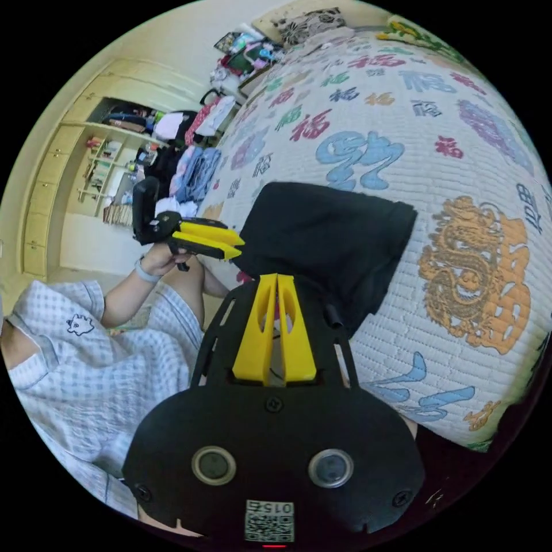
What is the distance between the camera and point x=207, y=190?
It's 56.2 cm away.

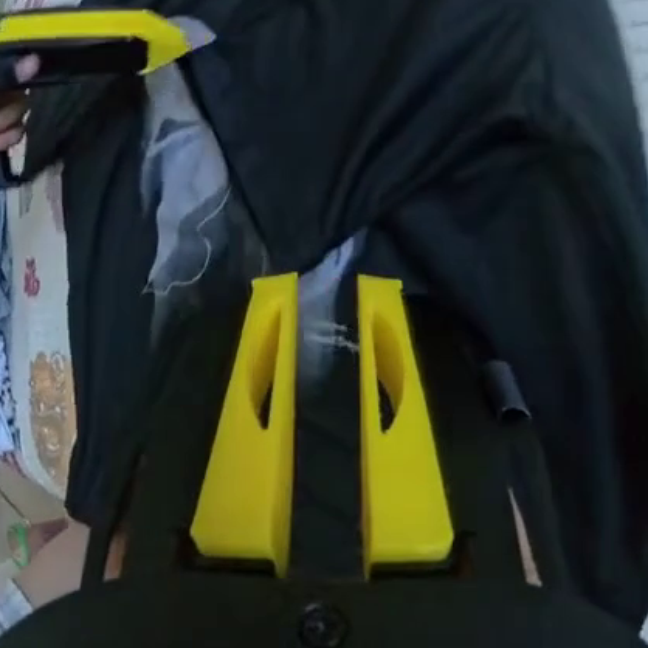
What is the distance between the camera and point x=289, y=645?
It's 4.5 cm away.

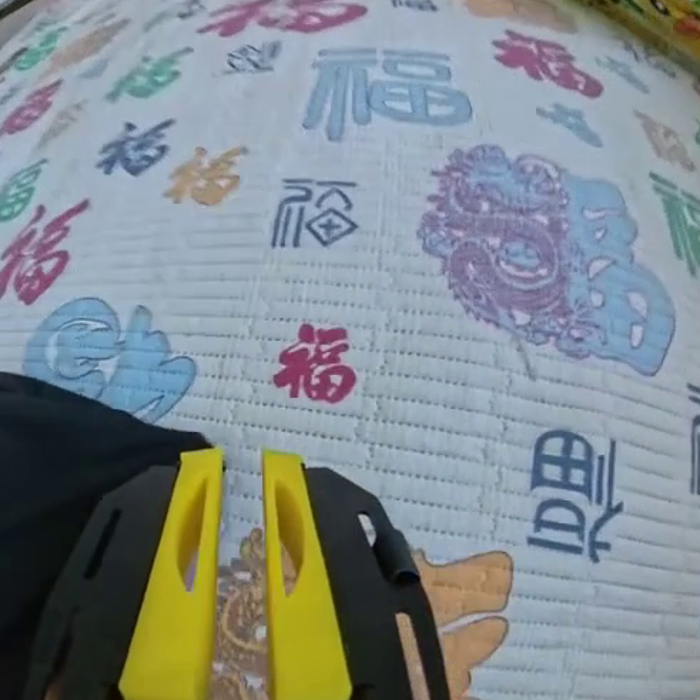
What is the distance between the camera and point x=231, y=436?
It's 20.2 cm away.

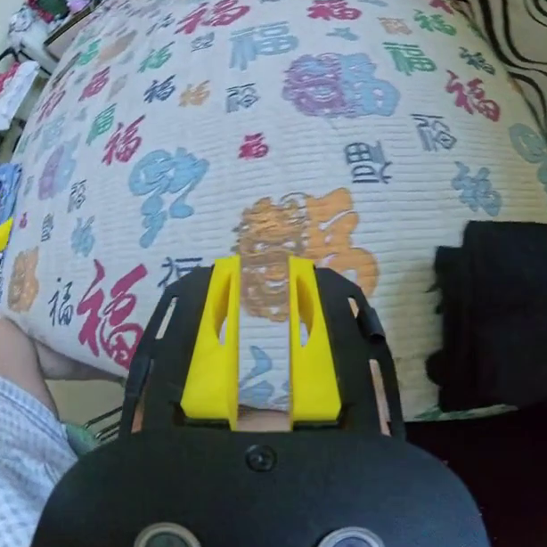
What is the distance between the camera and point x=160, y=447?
It's 4.5 cm away.

